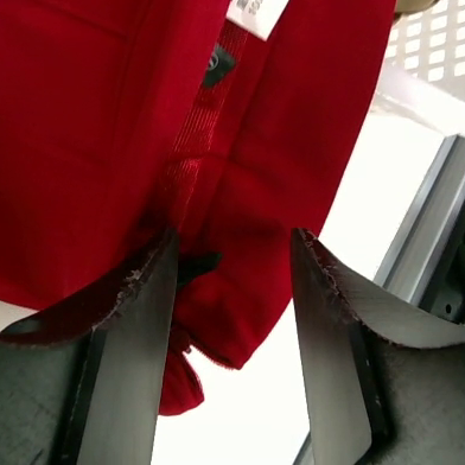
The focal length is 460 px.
Sideways move to line up with the white basket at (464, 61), please. Round it.
Right by 12 centimetres
With 4.6 centimetres more along my pointing direction, would I still be short of the white basket? Answer yes or no.
Yes
